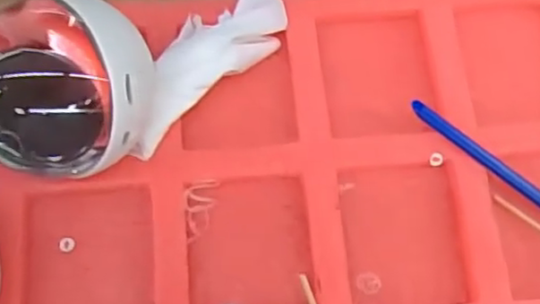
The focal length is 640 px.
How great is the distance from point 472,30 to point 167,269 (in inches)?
7.30

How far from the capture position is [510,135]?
0.30m

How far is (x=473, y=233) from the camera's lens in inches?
11.31

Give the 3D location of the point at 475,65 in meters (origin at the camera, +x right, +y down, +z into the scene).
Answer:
(0.100, -0.043, 0.311)

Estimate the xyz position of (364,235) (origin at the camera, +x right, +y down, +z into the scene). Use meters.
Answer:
(0.043, 0.038, 0.294)

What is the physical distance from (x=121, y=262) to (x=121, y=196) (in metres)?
0.03

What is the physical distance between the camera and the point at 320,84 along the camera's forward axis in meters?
0.31

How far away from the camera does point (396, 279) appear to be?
29.1cm

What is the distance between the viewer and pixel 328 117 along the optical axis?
0.30 meters

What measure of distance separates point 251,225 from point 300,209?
0.02 metres

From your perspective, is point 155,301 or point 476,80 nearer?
point 155,301

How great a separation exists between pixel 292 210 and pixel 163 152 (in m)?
0.07

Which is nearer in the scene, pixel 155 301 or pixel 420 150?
pixel 155 301

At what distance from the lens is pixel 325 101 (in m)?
0.30

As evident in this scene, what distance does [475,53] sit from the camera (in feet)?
1.03

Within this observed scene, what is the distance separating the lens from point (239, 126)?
30.6 centimetres

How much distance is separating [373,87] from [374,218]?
63 millimetres

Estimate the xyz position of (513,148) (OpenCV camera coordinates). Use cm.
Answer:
(11.4, -0.2, 30.1)

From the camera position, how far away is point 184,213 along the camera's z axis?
0.29 m

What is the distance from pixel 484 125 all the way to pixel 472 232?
0.05m
